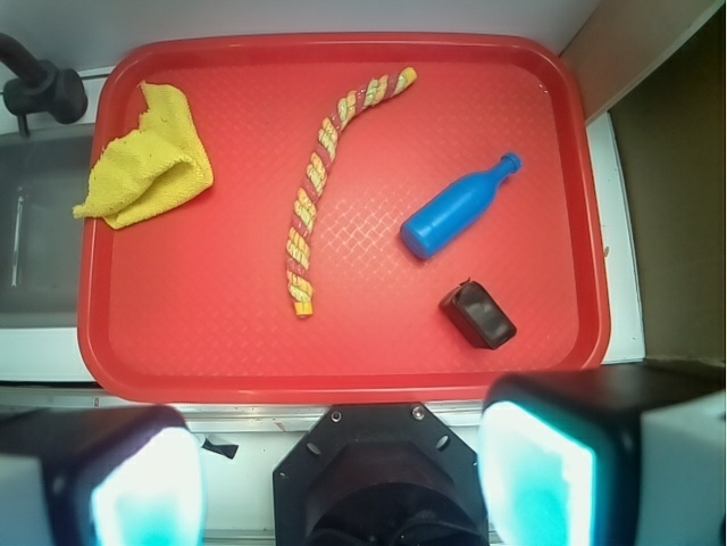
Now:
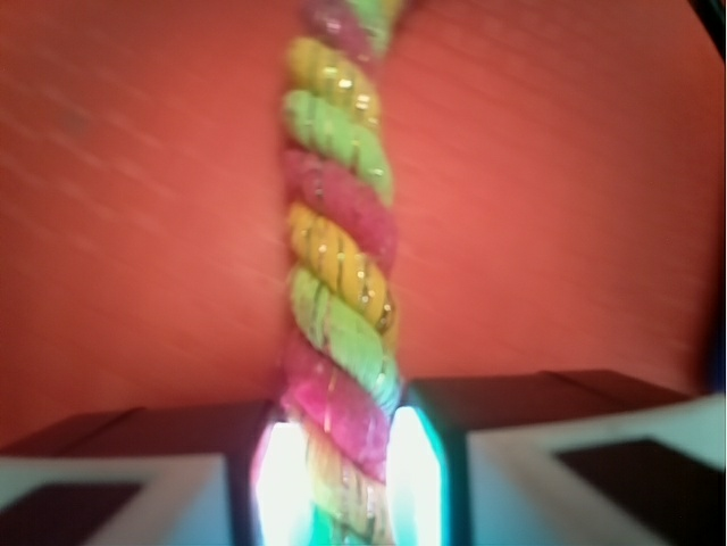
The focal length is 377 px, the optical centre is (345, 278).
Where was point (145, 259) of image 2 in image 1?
[281, 155]
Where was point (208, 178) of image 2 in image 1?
[300, 142]
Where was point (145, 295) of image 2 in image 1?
[278, 162]
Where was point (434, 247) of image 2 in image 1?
[344, 175]
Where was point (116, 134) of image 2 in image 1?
[284, 127]
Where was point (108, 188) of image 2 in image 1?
[278, 137]
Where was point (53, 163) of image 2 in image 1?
[269, 128]
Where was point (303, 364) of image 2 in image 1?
[303, 185]
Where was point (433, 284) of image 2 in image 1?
[340, 183]
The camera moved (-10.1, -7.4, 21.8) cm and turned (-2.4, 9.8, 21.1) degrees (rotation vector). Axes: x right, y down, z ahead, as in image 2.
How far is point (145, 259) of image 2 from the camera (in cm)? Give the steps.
Match in image 1: (281, 155)
Lens distortion: small
Without the rotation = (281, 155) rotated by (2.4, -9.8, -21.1) degrees = (165, 176)
Disparity in y = 176 − 259 = -83 px
Pixels from centre = 176 − 278 = -102 px
Depth = (focal length × move down − pixels from centre × move ahead) ÷ disparity = (377 × (-7.4) − (-102) × 21.8) ÷ (-83) = (-2789.8 − (-2223.6)) ÷ (-83) = -566.2 ÷ (-83) = 6.8 cm
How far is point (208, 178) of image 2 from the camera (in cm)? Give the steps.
Match in image 1: (300, 142)
Lens distortion: small
Without the rotation = (300, 142) rotated by (2.4, -9.8, -21.1) degrees = (180, 157)
Disparity in x = 180 − 208 = -28 px
Pixels from centre = 180 − 345 = -165 px
Depth = (focal length × move right − pixels from centre × move ahead) ÷ disparity = (377 × (-10.1) − (-165) × 21.8) ÷ (-28) = (-3807.7 − (-3597)) ÷ (-28) = -210.7 ÷ (-28) = 7.5 cm
